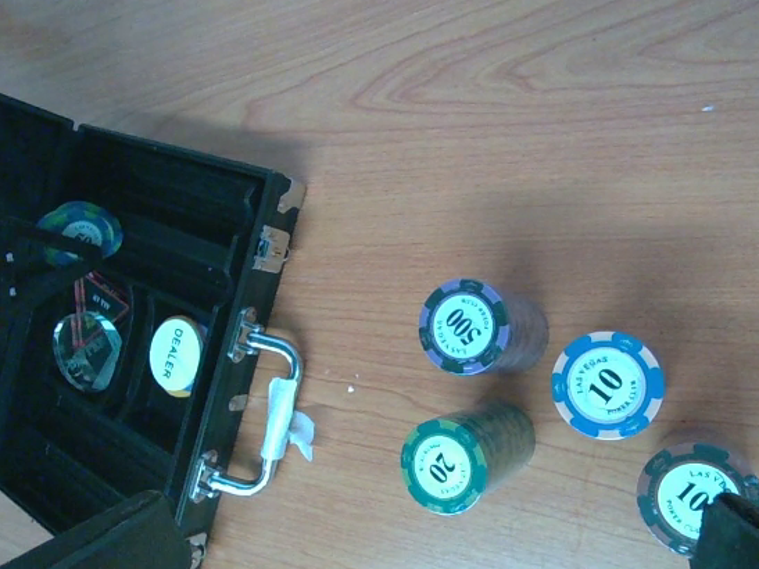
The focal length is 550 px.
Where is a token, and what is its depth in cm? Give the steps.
Position in the image: (607, 383)
Opposite edges: (551, 385), (663, 385)
Apparent size = 663 - 551 = 112 px
Physical size ~ 4.0 cm
Distance from the camera = focal length * physical size / apparent size = 550 * 4.0 / 112 = 19.6 cm
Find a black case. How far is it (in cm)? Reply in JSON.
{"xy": [206, 221], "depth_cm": 37.3}
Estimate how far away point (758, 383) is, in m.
0.236
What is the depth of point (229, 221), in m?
0.357
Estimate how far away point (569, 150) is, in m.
0.277
